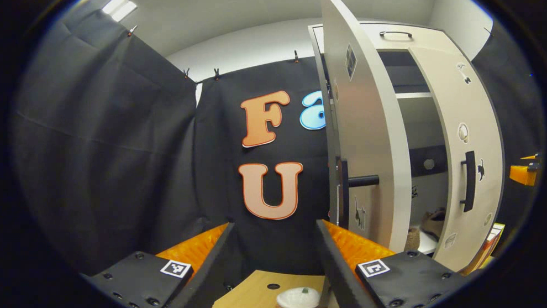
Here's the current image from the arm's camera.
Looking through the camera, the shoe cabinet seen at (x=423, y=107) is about 35.3 cm away.
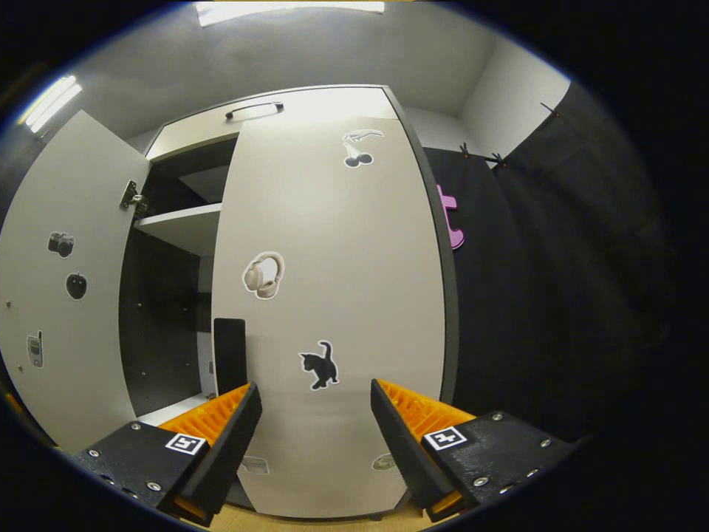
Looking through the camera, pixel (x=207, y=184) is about 48.1 cm away.
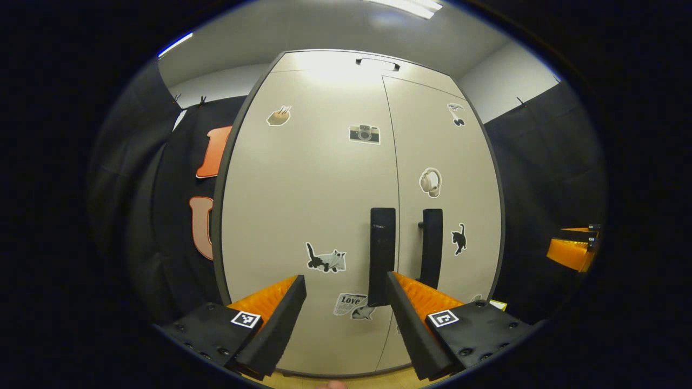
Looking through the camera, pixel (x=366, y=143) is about 24.4 cm away.
